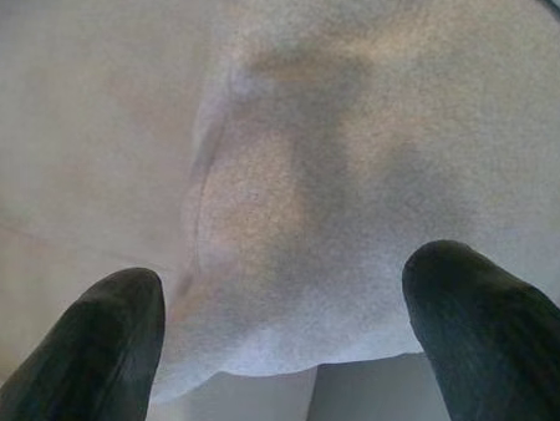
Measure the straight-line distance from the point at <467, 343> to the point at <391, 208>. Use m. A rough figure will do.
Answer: Approximately 0.06 m.
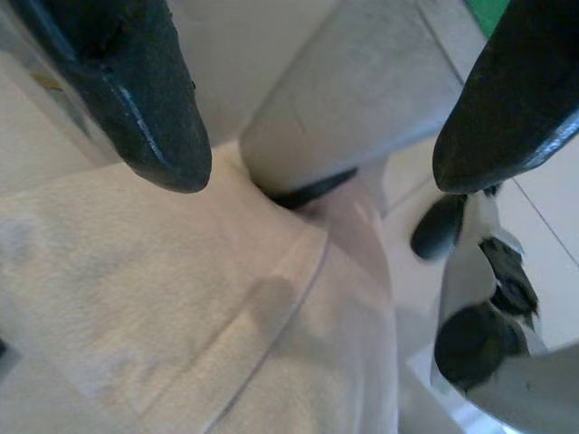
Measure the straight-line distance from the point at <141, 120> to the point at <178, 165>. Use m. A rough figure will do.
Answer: Approximately 0.02 m.
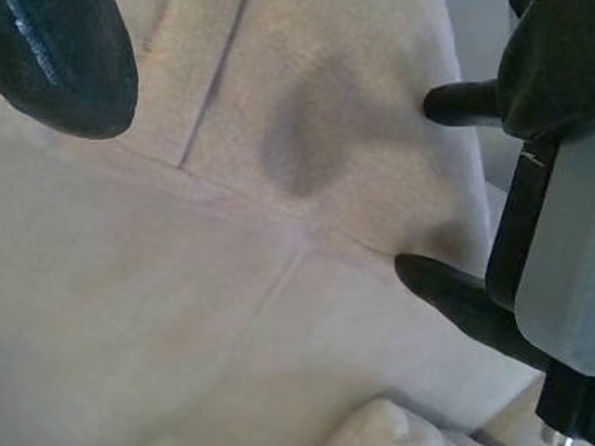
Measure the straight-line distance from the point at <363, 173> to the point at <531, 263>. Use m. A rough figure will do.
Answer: Approximately 0.13 m.
